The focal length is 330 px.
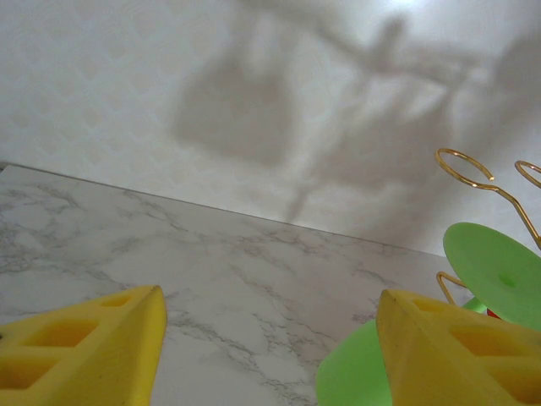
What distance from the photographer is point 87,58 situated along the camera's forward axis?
15.57 inches

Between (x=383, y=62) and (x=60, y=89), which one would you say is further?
(x=60, y=89)

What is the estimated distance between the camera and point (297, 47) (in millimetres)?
383

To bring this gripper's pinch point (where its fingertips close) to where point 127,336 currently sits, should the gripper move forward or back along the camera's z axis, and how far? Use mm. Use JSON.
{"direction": "back", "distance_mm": 23}

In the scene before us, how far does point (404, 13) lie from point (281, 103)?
0.559 feet

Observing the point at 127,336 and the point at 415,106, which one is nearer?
the point at 127,336

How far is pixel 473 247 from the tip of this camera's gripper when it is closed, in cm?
13.8

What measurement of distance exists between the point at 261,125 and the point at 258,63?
0.283 feet

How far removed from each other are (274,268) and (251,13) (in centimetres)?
34.9

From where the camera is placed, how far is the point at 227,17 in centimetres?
36.1

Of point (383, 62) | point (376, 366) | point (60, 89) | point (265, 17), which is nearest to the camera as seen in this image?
point (376, 366)

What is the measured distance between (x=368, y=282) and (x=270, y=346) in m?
0.217

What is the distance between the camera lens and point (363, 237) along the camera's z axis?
0.627 metres

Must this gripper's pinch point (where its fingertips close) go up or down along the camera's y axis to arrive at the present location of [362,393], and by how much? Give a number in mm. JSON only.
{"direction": "down", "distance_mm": 98}

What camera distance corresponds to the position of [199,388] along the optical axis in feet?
1.205

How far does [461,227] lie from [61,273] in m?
0.439

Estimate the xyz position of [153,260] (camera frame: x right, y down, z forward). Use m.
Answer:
(-0.163, 0.082, 0.464)

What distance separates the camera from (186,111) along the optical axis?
44.3 centimetres

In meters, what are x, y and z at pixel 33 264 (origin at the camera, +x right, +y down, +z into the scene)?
(-0.294, 0.078, 0.408)

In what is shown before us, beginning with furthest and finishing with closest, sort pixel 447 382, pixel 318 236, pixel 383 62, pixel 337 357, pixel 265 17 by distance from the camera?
pixel 318 236 > pixel 383 62 > pixel 265 17 > pixel 337 357 > pixel 447 382

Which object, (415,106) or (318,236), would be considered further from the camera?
(318,236)

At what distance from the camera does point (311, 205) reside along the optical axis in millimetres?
568

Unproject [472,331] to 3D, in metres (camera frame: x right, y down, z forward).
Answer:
(0.043, 0.028, 0.070)

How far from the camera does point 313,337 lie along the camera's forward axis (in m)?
0.454

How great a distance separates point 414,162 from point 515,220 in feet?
0.852

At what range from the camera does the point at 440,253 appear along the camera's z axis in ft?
2.174

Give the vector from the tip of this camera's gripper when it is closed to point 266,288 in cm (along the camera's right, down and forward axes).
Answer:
(-0.5, 9.8, 39.3)
